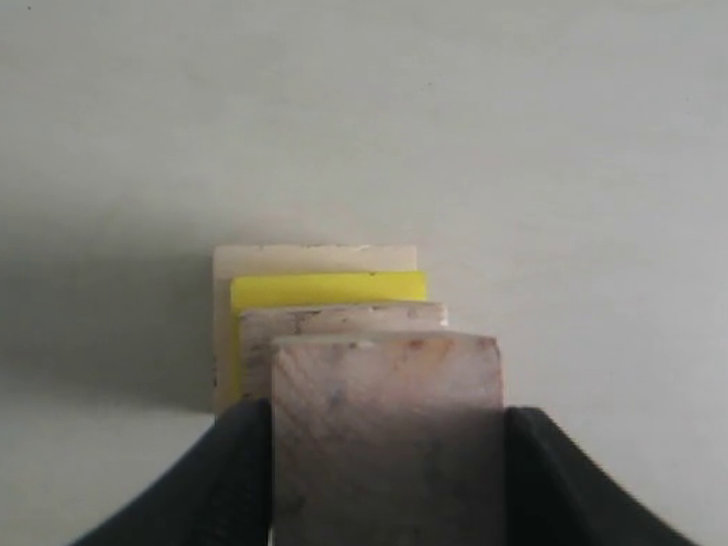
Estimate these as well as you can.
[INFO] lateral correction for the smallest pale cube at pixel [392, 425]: left 1 millimetre
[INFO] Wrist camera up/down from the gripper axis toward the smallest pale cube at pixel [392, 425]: up
